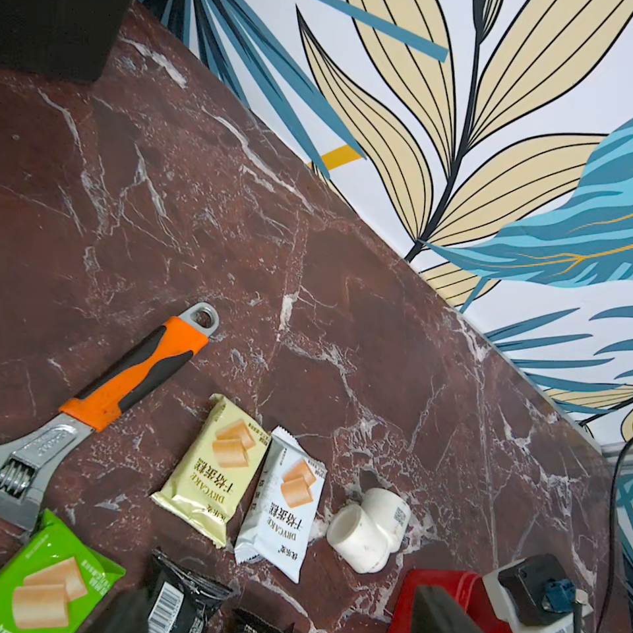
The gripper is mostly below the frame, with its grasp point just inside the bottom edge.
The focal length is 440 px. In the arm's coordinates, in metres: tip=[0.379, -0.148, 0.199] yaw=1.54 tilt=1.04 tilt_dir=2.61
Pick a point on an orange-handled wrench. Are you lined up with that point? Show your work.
Orange-handled wrench: at (57, 434)
Where the gripper would land, going straight down: (59, 574)
Offset right in the picture ~ -0.011 m
Offset up in the picture ~ 0.064 m
Picture right, in the arm's axes = (cos(yaw), sin(yaw)) = (cos(1.54), sin(1.54)) = (0.031, 1.000)
Picture up, in the arm's axes = (-sin(yaw), cos(yaw)) = (-1.000, 0.031)
Move = offset right * picture right + offset up * picture up = -0.011 * (0.031, 1.000) + 0.064 * (-1.000, 0.031) = (-0.064, -0.009) m
Target = tip + move = (0.379, -0.148) + (-0.064, -0.009) = (0.315, -0.157) m
Length of the move = sqrt((-0.064)**2 + (-0.009)**2) = 0.065 m
Lined up (within 0.02 m)? 0.065 >= 0.02, so no
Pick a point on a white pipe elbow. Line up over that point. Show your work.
White pipe elbow: at (366, 529)
Where the gripper would land, going straight down: (59, 574)
Offset right in the picture ~ 0.196 m
Offset up in the picture ~ 0.022 m
Picture right, in the arm's axes = (cos(yaw), sin(yaw)) = (cos(1.54), sin(1.54)) = (0.031, 1.000)
Picture up, in the arm's axes = (-sin(yaw), cos(yaw)) = (-1.000, 0.031)
Move = offset right * picture right + offset up * picture up = 0.196 * (0.031, 1.000) + 0.022 * (-1.000, 0.031) = (-0.016, 0.197) m
Target = tip + move = (0.379, -0.148) + (-0.016, 0.197) = (0.363, 0.049) m
Length of the move = sqrt((-0.016)**2 + 0.197**2) = 0.198 m
Already lined up (within 0.02 m)? 0.198 >= 0.02, so no
